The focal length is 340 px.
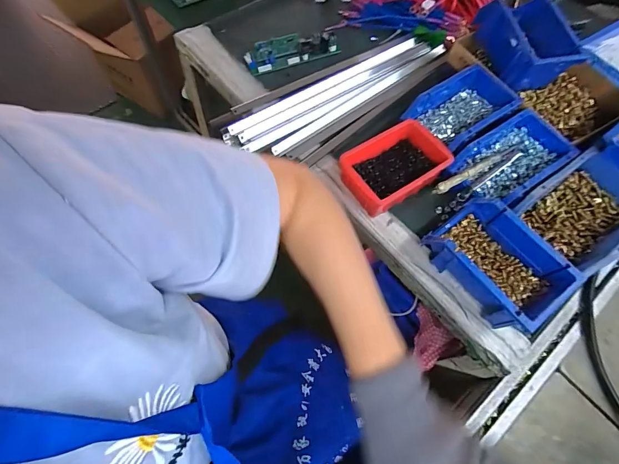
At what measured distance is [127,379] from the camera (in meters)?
0.17

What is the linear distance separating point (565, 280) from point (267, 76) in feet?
1.83

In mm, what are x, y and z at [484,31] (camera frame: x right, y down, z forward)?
(297, -341, 581)

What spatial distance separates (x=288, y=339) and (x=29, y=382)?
1.442 ft

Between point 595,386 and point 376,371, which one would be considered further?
point 595,386

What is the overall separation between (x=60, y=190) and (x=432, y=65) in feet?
2.18

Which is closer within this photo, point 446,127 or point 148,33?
point 446,127

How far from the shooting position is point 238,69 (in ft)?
2.03

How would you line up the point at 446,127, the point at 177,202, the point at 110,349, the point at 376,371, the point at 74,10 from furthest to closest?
the point at 74,10, the point at 446,127, the point at 376,371, the point at 177,202, the point at 110,349

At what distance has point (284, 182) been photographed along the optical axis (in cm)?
32.5

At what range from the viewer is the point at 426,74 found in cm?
62.8

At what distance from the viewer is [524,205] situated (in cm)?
46.2

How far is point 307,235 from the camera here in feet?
1.05

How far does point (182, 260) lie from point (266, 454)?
36.1 cm

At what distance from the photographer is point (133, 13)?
1.24m

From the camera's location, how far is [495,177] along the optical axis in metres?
0.52

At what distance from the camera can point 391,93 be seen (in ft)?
1.97

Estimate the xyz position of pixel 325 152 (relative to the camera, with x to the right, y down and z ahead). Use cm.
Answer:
(2.6, -12.6, 54.3)

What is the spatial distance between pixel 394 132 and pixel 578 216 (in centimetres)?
29.7

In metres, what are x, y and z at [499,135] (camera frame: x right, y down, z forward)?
(0.299, -0.151, 0.536)

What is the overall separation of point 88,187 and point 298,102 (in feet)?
1.53

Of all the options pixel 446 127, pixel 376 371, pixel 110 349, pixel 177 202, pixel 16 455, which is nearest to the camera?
pixel 16 455

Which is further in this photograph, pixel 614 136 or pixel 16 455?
pixel 614 136
